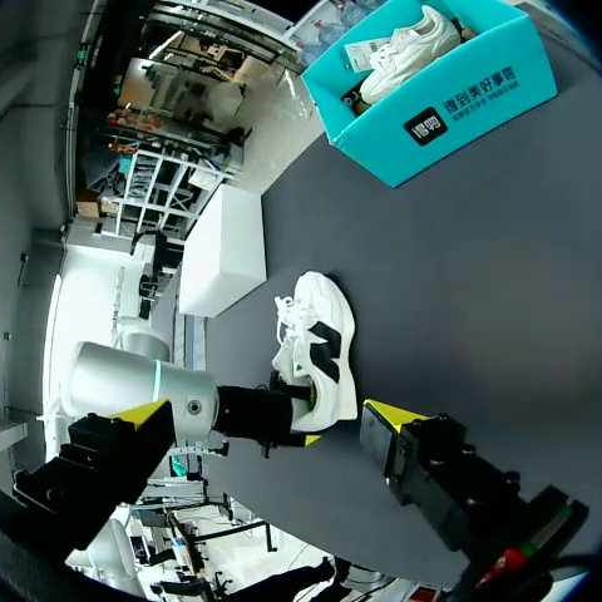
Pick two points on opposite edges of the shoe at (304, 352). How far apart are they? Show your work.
Real size: about 12.0 cm
Edge pixels: (277, 353), (347, 351)
Size in pixels = sqrt((347 - 277)^2 + (353 - 351)^2) = 70 px
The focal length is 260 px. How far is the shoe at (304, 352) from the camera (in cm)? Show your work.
Depth = focal length * real size / size in pixels = 260 * 12.0 / 70 = 44.6 cm
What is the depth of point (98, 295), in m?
3.983
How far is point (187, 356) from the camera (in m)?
1.324
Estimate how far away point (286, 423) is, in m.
0.324
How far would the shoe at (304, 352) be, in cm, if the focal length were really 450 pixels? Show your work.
Depth = focal length * real size / size in pixels = 450 * 12.0 / 70 = 77.1 cm
